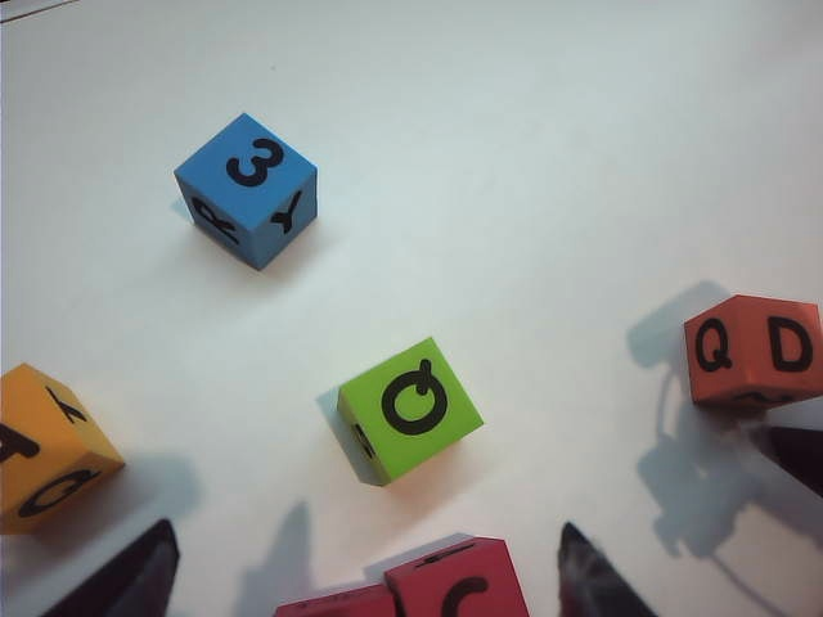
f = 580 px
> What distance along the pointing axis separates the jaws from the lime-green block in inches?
6.0 inches
